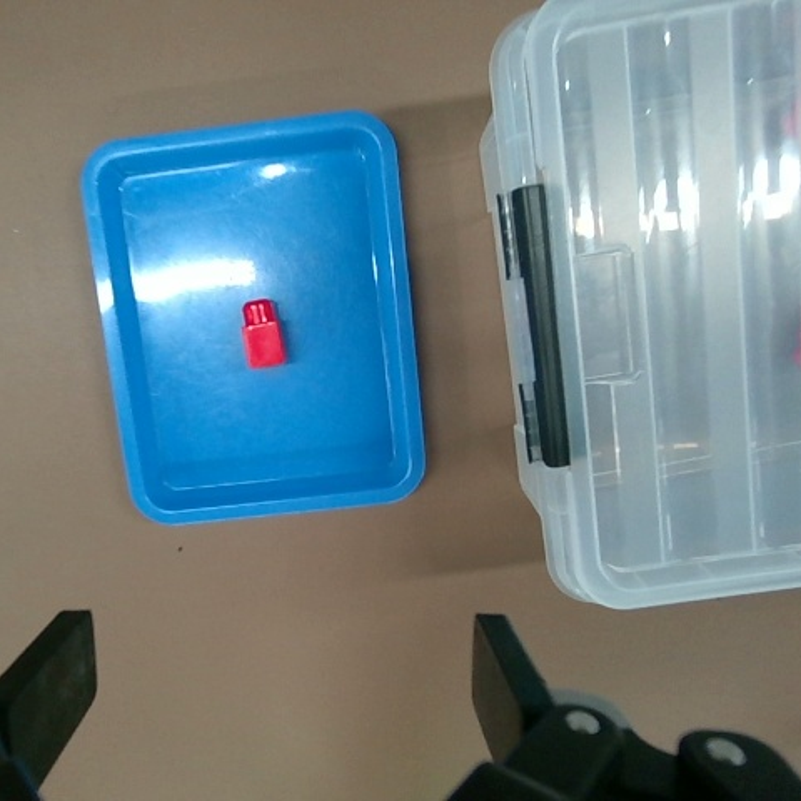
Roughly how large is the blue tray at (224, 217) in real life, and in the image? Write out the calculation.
True span ≈ 32.9 cm
Opposite edges: (233, 127), (281, 512)
Span in pixels = √((281 − 233)² + (512 − 127)²) = 388 px
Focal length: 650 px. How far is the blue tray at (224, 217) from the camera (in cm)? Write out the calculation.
Distance from the camera = focal length × true span ÷ span in pixels = 650 × 32.9 ÷ 388 = 55.1 cm
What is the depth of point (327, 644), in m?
0.626
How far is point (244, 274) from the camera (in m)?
0.574
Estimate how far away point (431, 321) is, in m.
0.579
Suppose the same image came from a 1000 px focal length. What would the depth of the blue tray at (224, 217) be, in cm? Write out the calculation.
Distance from the camera = focal length × true span ÷ span in pixels = 1000 × 32.9 ÷ 388 = 84.8 cm
